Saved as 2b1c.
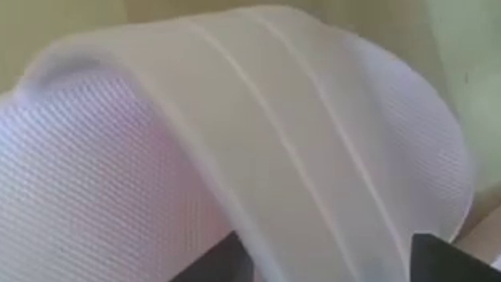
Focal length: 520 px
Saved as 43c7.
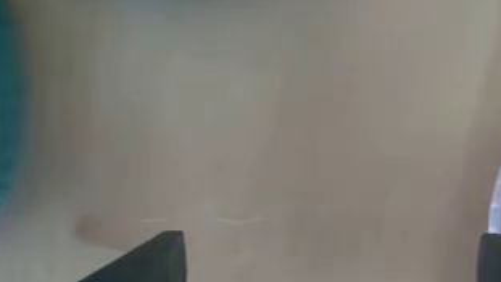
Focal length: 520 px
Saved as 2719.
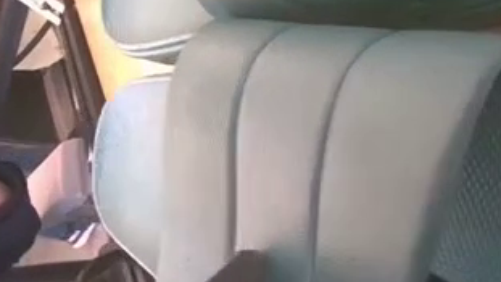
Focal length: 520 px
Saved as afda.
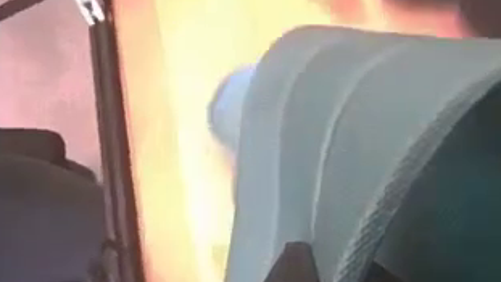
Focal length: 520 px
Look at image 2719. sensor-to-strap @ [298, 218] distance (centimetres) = 9.3
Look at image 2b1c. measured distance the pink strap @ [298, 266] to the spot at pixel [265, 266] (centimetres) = 0.9
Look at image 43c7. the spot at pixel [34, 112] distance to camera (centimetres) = 14.0
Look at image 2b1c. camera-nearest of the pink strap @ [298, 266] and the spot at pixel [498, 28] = pink strap @ [298, 266]
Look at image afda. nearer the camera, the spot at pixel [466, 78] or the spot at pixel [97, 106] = spot at pixel [466, 78]
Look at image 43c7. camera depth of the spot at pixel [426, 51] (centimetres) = 12.8
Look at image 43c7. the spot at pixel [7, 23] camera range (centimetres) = 13.6
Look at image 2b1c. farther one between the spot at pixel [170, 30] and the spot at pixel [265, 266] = spot at pixel [170, 30]
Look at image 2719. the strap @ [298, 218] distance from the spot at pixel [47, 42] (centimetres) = 43.6
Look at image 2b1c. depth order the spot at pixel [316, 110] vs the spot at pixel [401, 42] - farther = spot at pixel [401, 42]
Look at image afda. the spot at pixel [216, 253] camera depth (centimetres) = 41.4
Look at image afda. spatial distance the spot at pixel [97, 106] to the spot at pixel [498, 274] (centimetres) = 42.7
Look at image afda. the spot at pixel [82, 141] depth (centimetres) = 50.2
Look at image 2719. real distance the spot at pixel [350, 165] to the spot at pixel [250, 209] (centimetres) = 2.6
